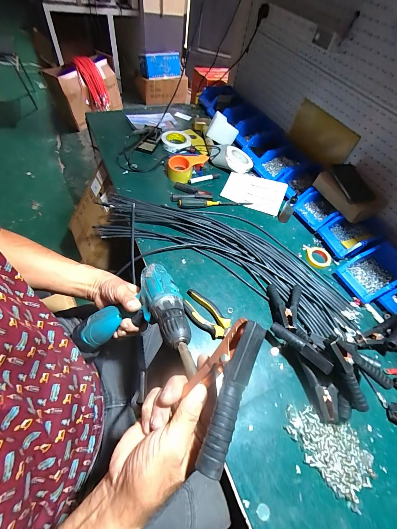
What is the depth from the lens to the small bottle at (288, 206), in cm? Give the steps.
Edges: (297, 193), (280, 222)
Real size across the line of sight: about 10.8 cm
Size in pixels = sqrt((297 - 280)^2 + (222 - 193)^2) = 34 px
Focal length: about 230 px
Distance from the camera = focal length * real size / size in pixels = 230 * 10.8 / 34 = 73.1 cm
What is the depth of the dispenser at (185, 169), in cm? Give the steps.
Edges: (167, 160), (208, 160)
Real size across the line of sight: about 14.7 cm
Size in pixels = 208 - 167 = 41 px
Distance from the camera = focal length * real size / size in pixels = 230 * 14.7 / 41 = 82.5 cm
